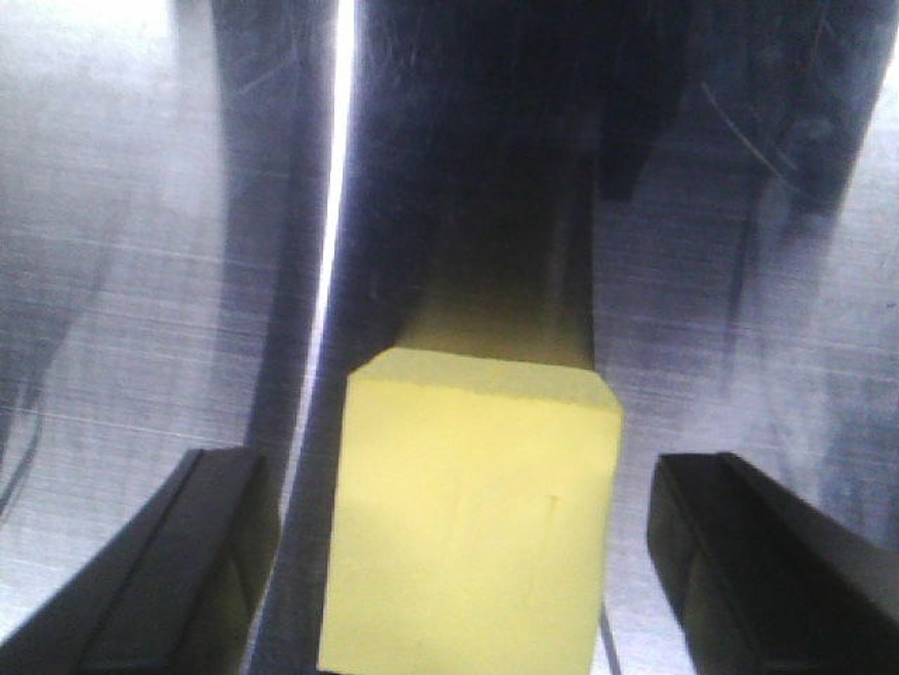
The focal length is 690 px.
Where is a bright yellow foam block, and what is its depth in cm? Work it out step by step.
Pixel: (479, 460)
Opposite edges: (336, 507), (604, 535)
Size in pixels = √((604 − 336)² + (535 − 507)²) = 269 px
Physical size ≈ 5.3 cm
Depth = focal length × physical size / size in pixels = 690 × 5.3 / 269 = 13.6 cm
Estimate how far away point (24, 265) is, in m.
0.206
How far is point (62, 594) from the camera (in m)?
0.076
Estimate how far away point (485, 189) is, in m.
0.193
